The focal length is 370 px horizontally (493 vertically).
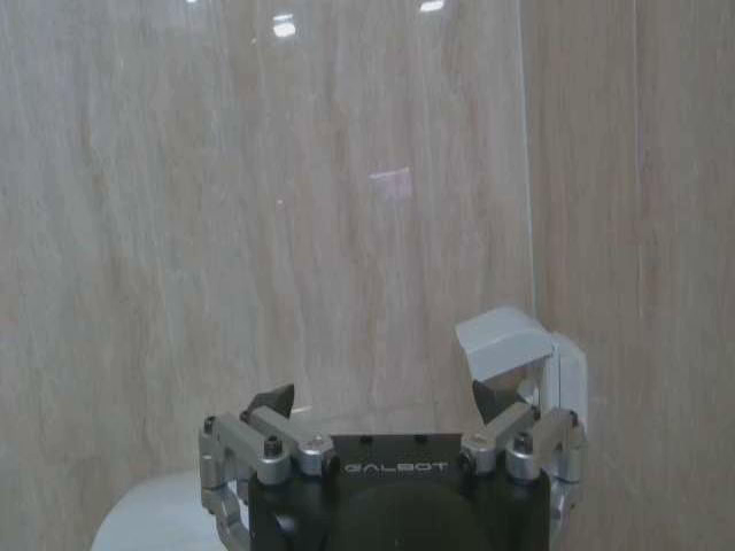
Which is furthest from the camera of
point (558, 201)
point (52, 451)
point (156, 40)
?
point (52, 451)

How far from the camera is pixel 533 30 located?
0.546 metres

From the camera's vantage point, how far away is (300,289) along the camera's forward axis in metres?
0.621

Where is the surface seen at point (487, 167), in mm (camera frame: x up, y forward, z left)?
(136, 598, -185)

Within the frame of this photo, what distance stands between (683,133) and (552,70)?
227 mm

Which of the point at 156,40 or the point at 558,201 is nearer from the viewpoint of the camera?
the point at 558,201

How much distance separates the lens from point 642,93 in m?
0.355

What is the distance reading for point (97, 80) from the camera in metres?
0.596

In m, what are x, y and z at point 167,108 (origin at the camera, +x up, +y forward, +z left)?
(0.206, 0.594, 0.326)

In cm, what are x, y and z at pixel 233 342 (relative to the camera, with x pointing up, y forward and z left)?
(-7.8, 63.1, 23.2)

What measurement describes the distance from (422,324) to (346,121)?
276mm

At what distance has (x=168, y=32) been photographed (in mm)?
589

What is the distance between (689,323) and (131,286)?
0.739 metres

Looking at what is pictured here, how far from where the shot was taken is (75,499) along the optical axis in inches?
26.20

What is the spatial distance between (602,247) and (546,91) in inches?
7.81

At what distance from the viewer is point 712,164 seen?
0.956 feet

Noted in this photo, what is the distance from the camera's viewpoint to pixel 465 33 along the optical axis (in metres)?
0.583

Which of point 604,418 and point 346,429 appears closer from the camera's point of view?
point 604,418

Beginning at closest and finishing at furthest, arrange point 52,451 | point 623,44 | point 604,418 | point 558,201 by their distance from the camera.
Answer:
point 623,44
point 604,418
point 558,201
point 52,451

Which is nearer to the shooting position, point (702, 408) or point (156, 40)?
point (702, 408)

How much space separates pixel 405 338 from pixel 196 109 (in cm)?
43.6

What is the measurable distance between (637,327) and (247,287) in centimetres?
53.5

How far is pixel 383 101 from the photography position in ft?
1.934
